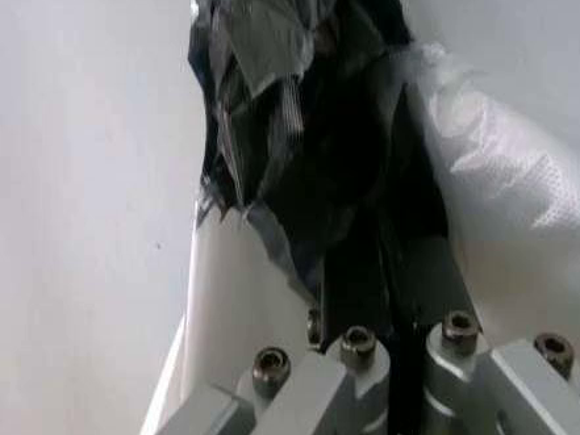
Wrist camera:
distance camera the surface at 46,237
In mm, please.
roughly 304 mm
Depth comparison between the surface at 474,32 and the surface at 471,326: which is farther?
the surface at 474,32
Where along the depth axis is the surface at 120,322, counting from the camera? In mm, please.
roughly 269 mm
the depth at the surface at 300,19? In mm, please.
roughly 107 mm
